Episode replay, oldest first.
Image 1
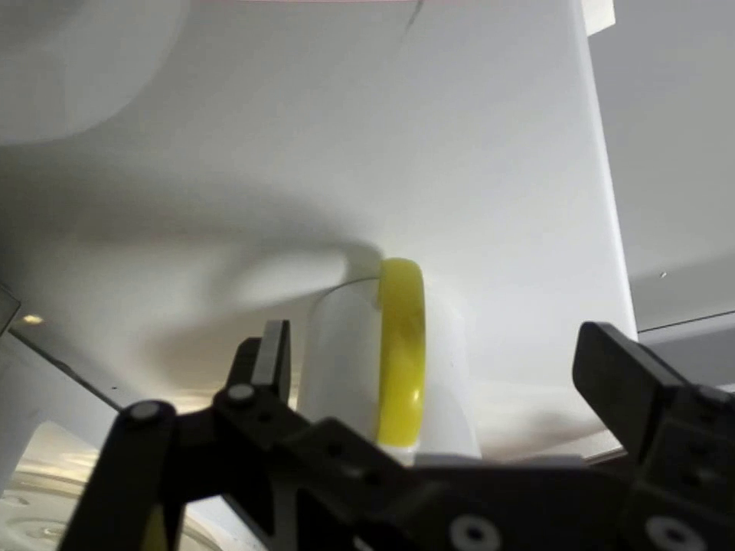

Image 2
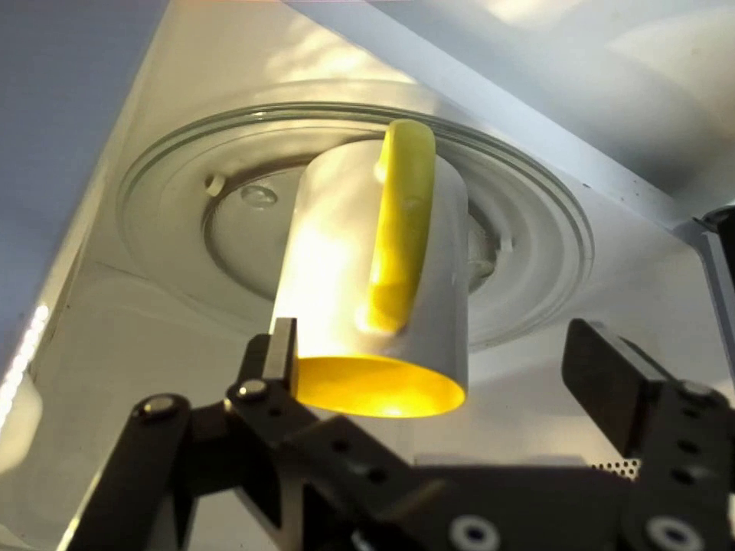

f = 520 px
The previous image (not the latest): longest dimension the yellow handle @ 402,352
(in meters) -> 0.072 metres
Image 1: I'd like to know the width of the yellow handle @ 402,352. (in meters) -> 0.015 metres
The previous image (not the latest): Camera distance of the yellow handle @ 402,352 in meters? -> 0.179 metres
